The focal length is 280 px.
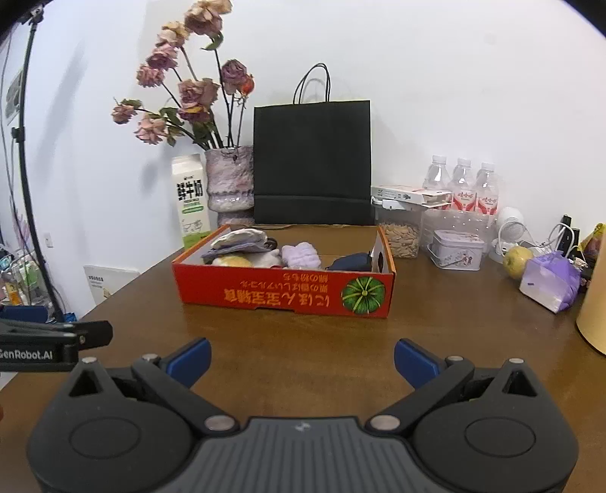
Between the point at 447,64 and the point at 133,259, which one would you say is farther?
the point at 133,259

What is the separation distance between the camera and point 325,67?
1.658 feet

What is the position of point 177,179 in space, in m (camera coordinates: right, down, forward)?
(-0.283, -0.208, 0.559)

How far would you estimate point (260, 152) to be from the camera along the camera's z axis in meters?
0.559

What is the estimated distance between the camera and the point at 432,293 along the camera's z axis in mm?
439

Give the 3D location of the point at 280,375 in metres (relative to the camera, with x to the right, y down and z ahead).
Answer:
(-0.026, 0.111, 0.291)

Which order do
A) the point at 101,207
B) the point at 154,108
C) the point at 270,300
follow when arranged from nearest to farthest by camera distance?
the point at 270,300, the point at 154,108, the point at 101,207

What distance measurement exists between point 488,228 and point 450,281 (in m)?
0.213

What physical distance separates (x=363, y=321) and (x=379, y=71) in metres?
0.555

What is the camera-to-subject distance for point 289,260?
47.2cm

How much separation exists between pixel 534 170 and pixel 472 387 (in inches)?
28.98

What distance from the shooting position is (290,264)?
46.8 centimetres

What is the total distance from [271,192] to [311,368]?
409 mm

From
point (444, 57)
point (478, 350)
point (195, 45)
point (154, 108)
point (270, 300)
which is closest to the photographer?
point (478, 350)

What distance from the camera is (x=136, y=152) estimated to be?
73.9 centimetres

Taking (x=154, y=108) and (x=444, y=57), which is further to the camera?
(x=154, y=108)

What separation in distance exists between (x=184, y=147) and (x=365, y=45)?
56.1 centimetres

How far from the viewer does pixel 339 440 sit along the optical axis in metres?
0.050

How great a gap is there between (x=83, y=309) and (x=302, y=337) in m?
1.466

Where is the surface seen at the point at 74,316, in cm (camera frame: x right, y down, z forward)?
(-129.1, 24.3, 117.2)

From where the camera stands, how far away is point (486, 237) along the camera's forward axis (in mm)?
565

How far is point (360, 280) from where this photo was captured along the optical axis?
35.9 cm
